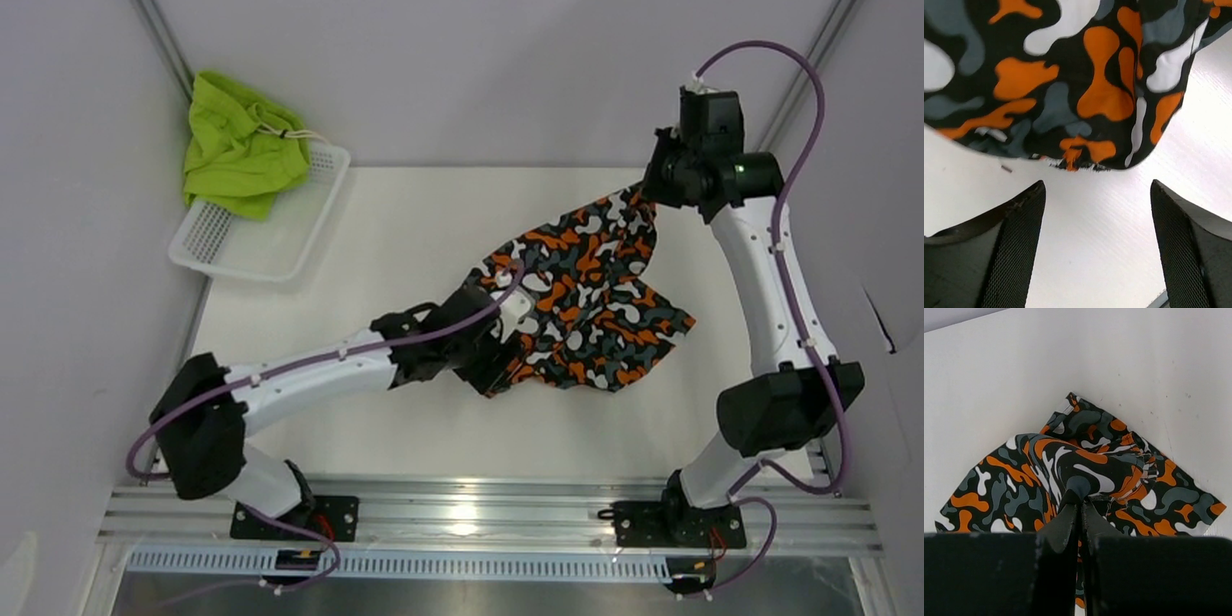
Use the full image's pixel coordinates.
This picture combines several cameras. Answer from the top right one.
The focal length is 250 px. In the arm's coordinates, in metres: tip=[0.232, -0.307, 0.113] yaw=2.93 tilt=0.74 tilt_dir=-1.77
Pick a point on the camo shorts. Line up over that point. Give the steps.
Camo shorts: at (1085, 82)
Spot straight below the gripper: (1100, 165)
Error right in the image ≈ -0.011 m
Error up in the image ≈ 0.064 m
Image right, in the arm's axes = (cos(yaw), sin(yaw)) = (cos(2.93), sin(2.93)) = (-0.978, 0.210)
Image up, in the arm's axes = (-sin(yaw), cos(yaw)) = (-0.210, -0.978)
Move = error right × image right + error up × image up = -0.011 × (-0.978, 0.210) + 0.064 × (-0.210, -0.978) = (-0.003, -0.065) m
Goal = tip + move = (0.232, -0.307) + (-0.003, -0.065) = (0.229, -0.372) m
Distance to move = √((-0.003)² + (-0.065)²) = 0.065 m
Lined up before the move (within 0.02 m)? 0.065 ≥ 0.02, so no
